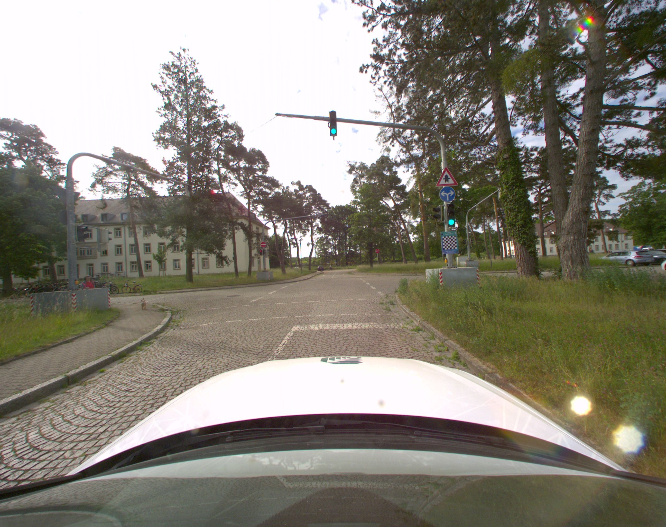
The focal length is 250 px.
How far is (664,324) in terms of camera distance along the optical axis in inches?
146

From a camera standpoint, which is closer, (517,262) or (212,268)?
(517,262)

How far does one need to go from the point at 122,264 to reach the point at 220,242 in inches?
1660

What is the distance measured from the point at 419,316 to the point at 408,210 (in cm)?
2715

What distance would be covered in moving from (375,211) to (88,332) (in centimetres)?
3501

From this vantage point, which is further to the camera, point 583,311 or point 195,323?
point 195,323

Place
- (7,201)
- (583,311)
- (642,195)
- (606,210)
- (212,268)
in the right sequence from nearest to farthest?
(583,311), (7,201), (212,268), (642,195), (606,210)

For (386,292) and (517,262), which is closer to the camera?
(517,262)

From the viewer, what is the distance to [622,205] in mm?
74948

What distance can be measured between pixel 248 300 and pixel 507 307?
34.4 ft

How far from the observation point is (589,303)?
221 inches

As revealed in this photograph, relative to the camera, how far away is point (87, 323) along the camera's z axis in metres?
7.34

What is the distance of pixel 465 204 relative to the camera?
37.5m

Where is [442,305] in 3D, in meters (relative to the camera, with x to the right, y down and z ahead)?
(2.55, 1.03, 6.07)

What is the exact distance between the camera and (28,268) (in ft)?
74.1

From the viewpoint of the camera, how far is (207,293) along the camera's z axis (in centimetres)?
1684

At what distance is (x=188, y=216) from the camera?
23.5m

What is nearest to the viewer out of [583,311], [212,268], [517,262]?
[583,311]

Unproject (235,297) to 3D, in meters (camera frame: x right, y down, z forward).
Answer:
(-5.68, 1.93, 13.88)

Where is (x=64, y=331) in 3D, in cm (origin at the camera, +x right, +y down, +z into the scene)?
(-693, 174, 632)

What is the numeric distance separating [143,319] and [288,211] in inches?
874

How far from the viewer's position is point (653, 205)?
68.4m

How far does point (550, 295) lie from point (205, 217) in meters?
27.0
